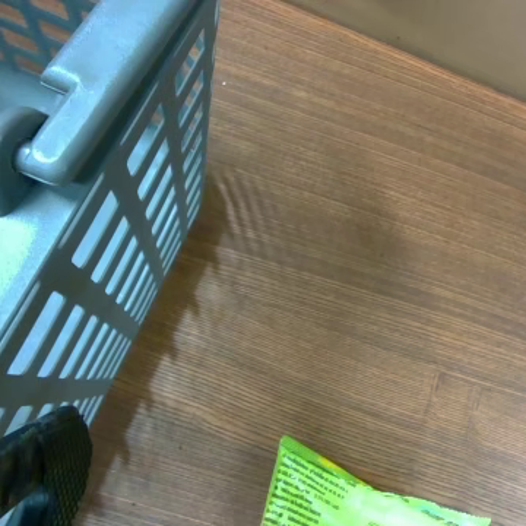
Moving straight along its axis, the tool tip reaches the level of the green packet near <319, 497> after 141 mm.
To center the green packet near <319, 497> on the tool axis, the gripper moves 5 mm to the left and 202 mm down.
